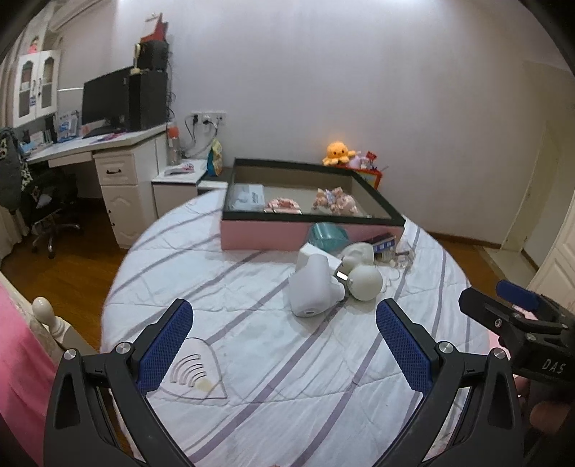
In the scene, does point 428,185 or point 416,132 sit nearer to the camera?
point 416,132

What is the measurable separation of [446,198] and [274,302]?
2087 mm

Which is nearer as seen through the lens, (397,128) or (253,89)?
(253,89)

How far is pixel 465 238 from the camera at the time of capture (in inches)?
75.02

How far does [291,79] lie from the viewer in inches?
45.82

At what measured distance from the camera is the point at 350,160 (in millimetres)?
1302

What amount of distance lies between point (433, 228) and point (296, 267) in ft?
6.896

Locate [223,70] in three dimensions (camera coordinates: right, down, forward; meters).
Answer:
(-0.398, -1.042, 1.095)

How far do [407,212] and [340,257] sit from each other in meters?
1.768

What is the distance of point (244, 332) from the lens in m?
0.194

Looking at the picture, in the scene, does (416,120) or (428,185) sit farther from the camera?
(428,185)

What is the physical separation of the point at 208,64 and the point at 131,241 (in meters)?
1.248

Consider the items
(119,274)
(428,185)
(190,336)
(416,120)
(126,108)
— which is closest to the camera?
(190,336)

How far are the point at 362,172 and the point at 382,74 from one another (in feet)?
2.417

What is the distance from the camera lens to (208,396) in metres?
0.135

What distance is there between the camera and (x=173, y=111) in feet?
3.991

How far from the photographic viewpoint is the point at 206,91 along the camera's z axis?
3.833ft

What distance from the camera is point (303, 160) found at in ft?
4.852

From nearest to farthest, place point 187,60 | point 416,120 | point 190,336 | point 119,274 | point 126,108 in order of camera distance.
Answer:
1. point 190,336
2. point 119,274
3. point 126,108
4. point 187,60
5. point 416,120

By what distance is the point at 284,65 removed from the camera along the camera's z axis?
110.4 centimetres

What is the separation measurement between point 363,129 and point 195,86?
1172mm

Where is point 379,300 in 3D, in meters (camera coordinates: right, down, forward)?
(0.115, 0.083, 0.252)

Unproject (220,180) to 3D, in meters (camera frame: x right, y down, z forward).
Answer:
(-0.398, -0.320, 1.266)
